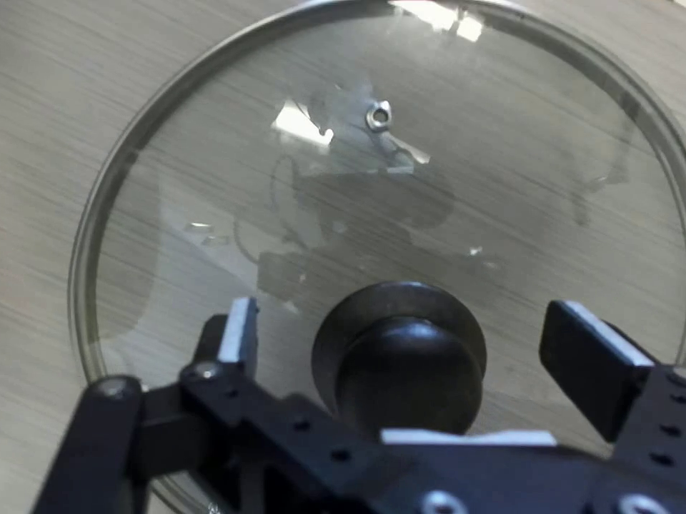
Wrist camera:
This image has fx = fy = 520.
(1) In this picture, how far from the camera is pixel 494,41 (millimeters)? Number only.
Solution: 193
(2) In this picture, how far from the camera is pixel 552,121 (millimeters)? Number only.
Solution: 201
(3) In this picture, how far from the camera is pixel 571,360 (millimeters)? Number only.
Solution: 150
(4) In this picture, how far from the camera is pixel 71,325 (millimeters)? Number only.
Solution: 212
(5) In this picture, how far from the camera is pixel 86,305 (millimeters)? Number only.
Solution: 210
